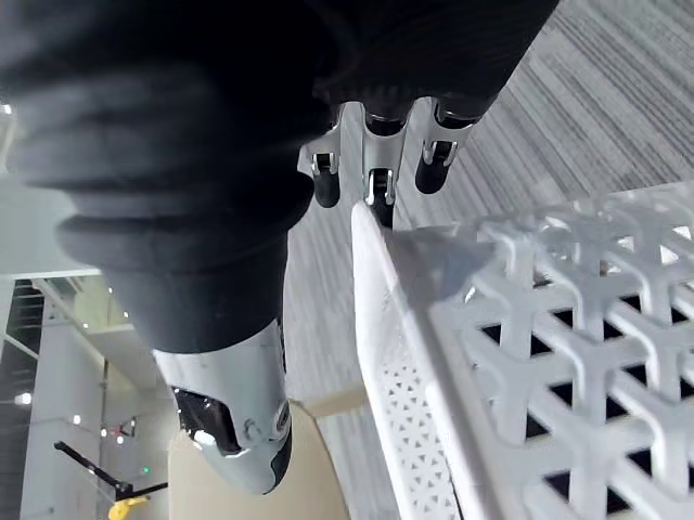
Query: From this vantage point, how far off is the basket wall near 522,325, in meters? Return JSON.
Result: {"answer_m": 0.09}
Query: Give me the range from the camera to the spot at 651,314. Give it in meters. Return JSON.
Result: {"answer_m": 0.09}
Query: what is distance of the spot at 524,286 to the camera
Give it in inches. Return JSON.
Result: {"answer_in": 4}
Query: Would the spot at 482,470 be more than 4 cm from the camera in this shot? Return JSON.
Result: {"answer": true}
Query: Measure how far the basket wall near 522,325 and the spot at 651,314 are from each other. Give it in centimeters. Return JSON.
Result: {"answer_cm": 4}
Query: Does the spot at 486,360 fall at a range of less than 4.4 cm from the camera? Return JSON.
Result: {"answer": false}
